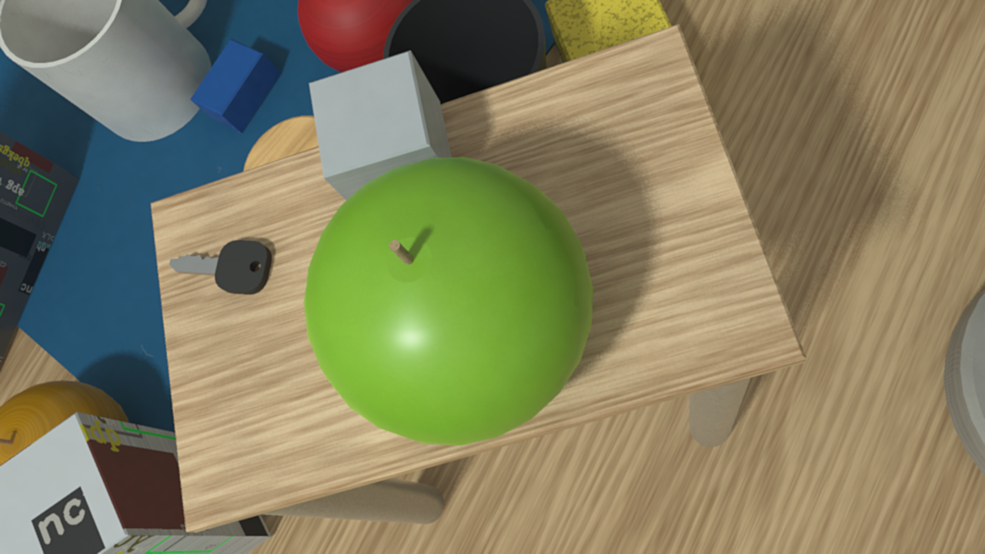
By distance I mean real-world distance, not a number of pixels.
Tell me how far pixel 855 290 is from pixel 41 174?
49.4 centimetres

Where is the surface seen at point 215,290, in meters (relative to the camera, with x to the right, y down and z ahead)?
(-0.094, 0.005, 0.287)

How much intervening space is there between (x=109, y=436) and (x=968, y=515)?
0.401 metres

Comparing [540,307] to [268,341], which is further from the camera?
[268,341]

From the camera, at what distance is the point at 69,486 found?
35.9 cm

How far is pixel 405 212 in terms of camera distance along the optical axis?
0.201m

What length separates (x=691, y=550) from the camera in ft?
1.377

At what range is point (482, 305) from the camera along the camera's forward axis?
19.3cm

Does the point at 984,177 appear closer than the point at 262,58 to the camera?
Yes

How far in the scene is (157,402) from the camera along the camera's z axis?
1.663 ft

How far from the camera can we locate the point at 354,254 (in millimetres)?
201

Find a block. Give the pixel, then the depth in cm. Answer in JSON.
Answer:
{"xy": [235, 85], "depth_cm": 53.0}

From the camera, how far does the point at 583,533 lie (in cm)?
43.3

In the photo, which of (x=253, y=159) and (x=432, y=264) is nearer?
(x=432, y=264)

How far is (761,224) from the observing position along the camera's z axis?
1.510 ft

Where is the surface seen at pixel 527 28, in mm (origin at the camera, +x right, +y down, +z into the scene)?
(18, -129, 436)

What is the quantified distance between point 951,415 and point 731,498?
112 mm

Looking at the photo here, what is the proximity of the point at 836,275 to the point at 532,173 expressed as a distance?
0.241 metres
